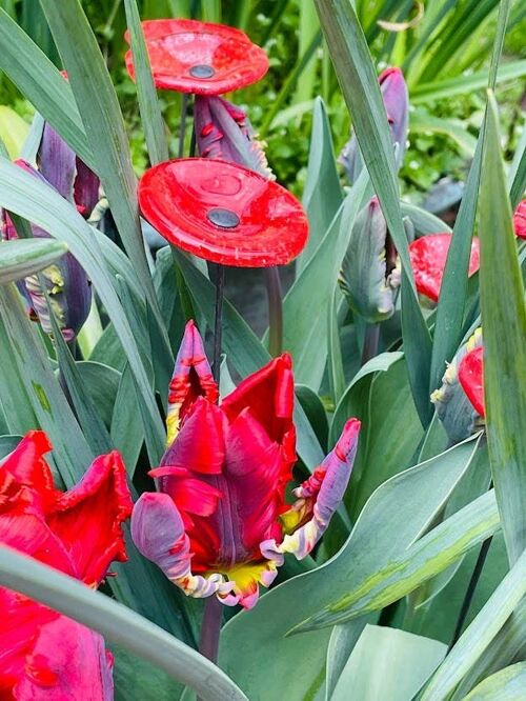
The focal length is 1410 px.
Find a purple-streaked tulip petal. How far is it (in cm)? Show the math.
Position in the image: (317, 500)
Edges: (278, 565), (360, 424)
Apparent span = sqrt((360 - 278)**2 + (565 - 424)**2) = 163 px
Real span ~ 8.0 cm
Distance from the camera = focal length * real span / apparent span = 1410 * 8.0 / 163 = 69.2 cm
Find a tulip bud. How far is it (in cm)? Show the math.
Position in the image: (370, 266)
Edges: (370, 200), (371, 322)
Apparent span = sqrt((371 - 370)**2 + (322 - 200)**2) = 122 px
Real span ~ 8.1 cm
Distance from the camera = focal length * real span / apparent span = 1410 * 8.1 / 122 = 93.6 cm
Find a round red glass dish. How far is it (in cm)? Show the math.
Position in the image: (223, 213)
Edges: (139, 183), (305, 240)
Apparent span = sqrt((305 - 139)**2 + (240 - 183)**2) = 176 px
Real span ~ 9.6 cm
Distance from the camera = focal length * real span / apparent span = 1410 * 9.6 / 176 = 76.9 cm
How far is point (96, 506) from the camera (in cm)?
65.6
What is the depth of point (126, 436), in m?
0.873
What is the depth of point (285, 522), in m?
0.714
